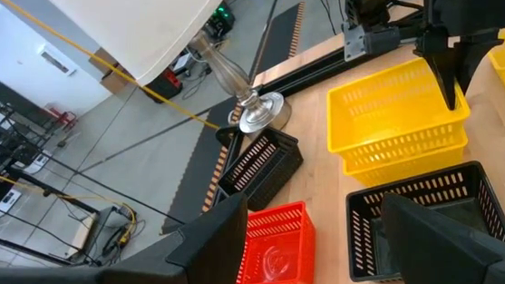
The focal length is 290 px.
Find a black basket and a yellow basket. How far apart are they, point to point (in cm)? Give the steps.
Black basket: at (265, 159), depth ≈ 59.8 cm
Yellow basket: at (392, 122), depth ≈ 44.7 cm
Gap across the image ≈ 21.2 cm
Depth gap = 59.8 − 44.7 = 15.1 cm
Distance = √(gap across the image² + depth gap²) = √(21.2² + 15.1²) = 26.0 cm
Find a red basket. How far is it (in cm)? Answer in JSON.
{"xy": [277, 264], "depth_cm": 43.8}
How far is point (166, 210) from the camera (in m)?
2.373
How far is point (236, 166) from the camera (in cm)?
57.5
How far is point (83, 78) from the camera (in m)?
5.289
